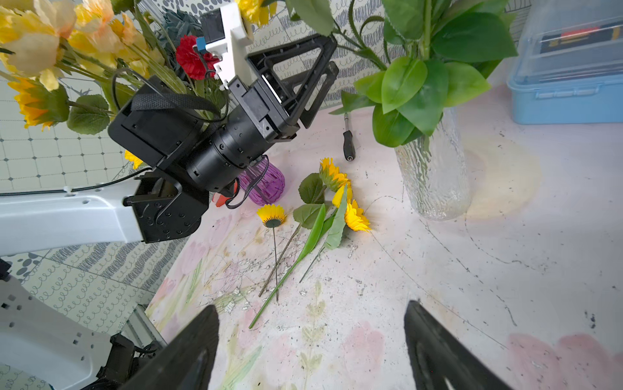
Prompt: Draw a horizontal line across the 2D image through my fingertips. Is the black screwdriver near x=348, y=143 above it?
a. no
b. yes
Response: b.

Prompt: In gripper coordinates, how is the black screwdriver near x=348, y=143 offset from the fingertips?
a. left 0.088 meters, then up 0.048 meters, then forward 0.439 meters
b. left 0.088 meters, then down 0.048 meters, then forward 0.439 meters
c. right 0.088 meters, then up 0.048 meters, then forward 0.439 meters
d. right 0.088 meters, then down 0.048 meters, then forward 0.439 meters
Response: d.

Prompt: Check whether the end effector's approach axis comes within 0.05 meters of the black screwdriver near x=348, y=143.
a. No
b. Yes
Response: a.

